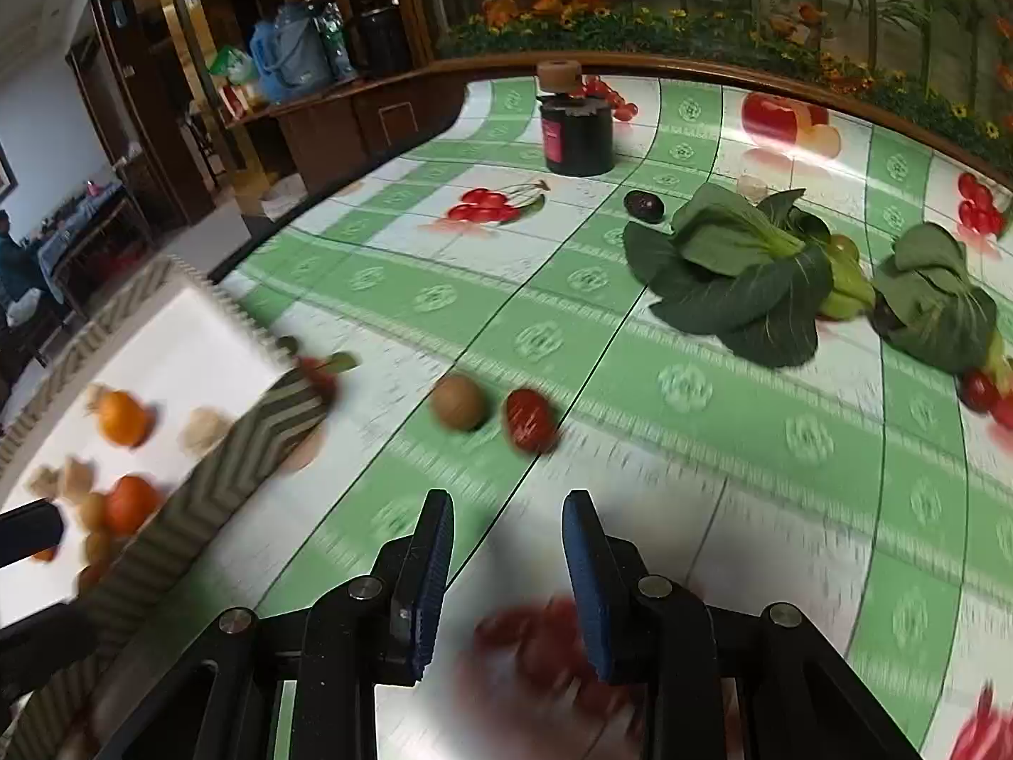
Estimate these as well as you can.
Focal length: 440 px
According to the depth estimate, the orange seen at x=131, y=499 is 0.145 m from the camera.
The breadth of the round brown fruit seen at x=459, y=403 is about 0.023 m.
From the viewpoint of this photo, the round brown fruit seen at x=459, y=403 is 0.165 m away.
